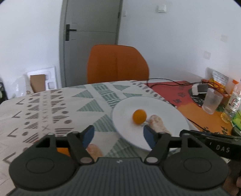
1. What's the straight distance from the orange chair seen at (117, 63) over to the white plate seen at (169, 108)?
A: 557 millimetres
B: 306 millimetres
A
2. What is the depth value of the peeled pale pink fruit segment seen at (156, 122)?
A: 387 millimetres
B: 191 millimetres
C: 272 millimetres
C
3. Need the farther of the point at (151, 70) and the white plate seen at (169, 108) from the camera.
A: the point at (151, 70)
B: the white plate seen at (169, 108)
A
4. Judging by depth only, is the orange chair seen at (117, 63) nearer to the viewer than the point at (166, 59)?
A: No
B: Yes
B
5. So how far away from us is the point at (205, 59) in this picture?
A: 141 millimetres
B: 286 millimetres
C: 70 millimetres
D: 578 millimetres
D
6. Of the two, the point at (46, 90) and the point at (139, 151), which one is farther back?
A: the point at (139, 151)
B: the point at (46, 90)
B
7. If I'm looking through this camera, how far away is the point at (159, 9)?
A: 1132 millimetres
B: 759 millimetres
B
